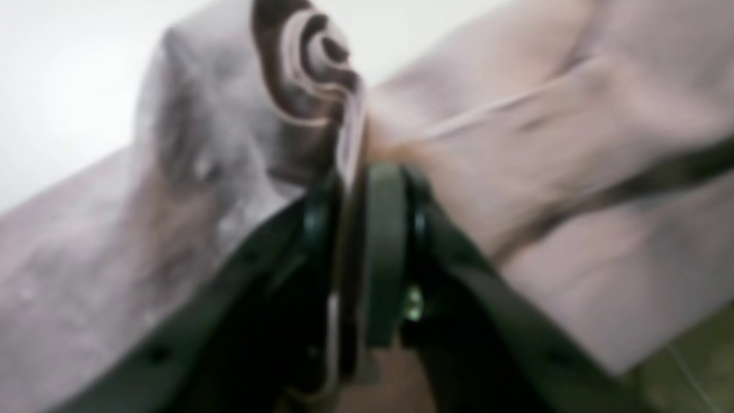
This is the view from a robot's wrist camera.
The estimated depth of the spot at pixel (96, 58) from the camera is 0.177 m.
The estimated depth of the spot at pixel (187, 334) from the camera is 0.066 m.
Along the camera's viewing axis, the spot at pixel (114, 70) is 0.178 m out.
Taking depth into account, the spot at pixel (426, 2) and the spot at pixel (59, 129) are 0.161 m apart.
